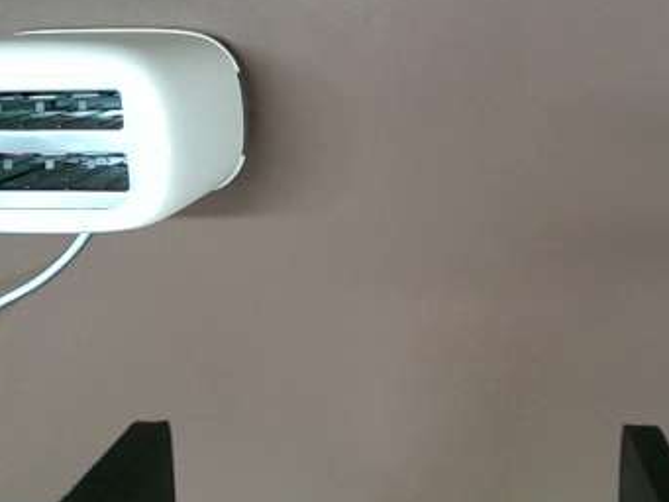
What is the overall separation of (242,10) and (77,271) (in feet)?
0.932

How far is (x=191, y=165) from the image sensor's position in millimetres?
553

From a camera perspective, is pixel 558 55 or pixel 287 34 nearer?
pixel 558 55

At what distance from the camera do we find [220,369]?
73.5 centimetres

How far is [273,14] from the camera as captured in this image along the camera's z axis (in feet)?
2.054

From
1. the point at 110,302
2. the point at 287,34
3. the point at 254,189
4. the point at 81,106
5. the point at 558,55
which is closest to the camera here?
the point at 81,106

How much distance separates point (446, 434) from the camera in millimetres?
711

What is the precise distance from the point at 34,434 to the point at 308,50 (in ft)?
1.513

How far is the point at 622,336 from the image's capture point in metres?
0.650

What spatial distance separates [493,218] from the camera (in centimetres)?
64.1

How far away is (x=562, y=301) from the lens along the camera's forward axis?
0.651 metres

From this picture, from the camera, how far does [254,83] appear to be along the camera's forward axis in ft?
2.122

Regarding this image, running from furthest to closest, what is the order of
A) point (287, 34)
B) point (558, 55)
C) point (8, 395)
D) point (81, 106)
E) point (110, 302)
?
point (8, 395), point (110, 302), point (287, 34), point (558, 55), point (81, 106)

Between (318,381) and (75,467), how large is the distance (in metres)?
0.262

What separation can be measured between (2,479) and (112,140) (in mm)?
448

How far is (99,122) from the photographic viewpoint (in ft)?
1.767

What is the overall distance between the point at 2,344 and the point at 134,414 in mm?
139

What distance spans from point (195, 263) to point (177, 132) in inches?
8.05

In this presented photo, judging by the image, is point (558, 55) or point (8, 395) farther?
point (8, 395)

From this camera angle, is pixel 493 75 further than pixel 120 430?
No

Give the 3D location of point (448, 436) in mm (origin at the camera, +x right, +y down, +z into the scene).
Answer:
(106, 170, 711)

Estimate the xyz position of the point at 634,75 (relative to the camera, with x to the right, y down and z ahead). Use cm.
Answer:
(24.3, -14.2, 58.2)

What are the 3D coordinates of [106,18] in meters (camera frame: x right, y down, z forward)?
(-0.189, -0.196, 0.655)
